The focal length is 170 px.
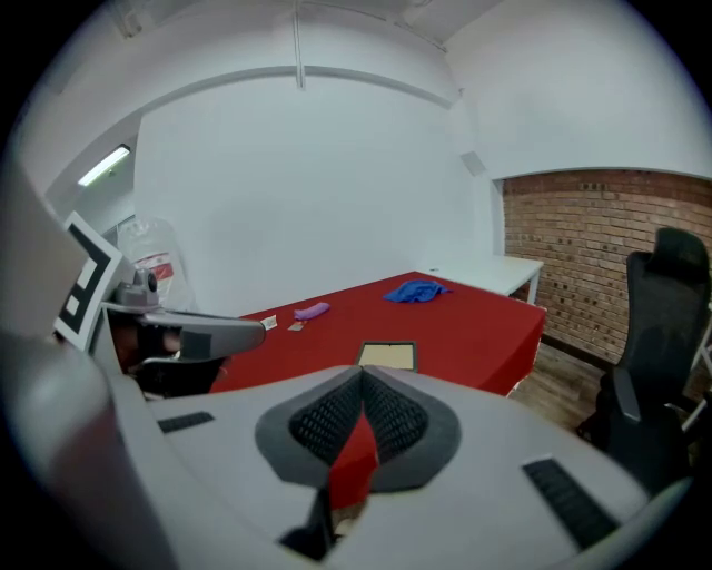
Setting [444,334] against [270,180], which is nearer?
[444,334]

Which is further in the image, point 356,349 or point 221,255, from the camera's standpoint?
point 221,255

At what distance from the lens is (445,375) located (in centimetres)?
31.6

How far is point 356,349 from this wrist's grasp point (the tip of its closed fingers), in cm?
37.9

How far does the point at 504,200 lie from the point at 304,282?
1.80 metres

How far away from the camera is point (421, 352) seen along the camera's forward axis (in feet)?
1.32

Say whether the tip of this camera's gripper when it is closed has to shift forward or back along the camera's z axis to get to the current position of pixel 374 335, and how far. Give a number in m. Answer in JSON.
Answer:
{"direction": "forward", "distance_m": 0.405}

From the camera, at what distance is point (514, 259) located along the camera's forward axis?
1027 millimetres

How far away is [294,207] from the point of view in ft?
2.58

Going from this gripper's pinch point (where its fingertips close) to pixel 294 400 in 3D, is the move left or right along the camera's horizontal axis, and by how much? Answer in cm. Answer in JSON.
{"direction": "left", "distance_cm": 2.0}

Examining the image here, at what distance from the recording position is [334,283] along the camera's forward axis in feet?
3.12

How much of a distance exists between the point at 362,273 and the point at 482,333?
0.71 m

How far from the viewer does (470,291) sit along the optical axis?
690 mm

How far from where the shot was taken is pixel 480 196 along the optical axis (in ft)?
3.92

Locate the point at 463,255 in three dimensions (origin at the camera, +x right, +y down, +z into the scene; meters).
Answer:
(0.888, -0.241, 1.306)

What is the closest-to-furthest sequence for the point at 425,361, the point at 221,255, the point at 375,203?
the point at 425,361 < the point at 221,255 < the point at 375,203

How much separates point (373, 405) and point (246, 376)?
47.9cm

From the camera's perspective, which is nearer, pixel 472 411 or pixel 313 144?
pixel 472 411

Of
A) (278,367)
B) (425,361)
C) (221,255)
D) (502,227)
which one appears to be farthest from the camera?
(502,227)

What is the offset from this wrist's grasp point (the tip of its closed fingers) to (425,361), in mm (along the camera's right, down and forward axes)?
(165, 135, 263)

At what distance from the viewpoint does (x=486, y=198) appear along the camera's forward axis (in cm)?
115.2

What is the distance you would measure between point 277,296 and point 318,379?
87.8 cm

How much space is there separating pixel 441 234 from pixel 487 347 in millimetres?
1011

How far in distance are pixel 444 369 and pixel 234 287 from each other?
3.148ft

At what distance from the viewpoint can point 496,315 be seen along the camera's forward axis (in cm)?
47.1

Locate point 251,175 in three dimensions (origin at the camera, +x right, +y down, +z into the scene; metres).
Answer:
(-0.540, -0.540, 0.670)

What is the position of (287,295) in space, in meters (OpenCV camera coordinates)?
(-0.393, 0.066, 0.868)
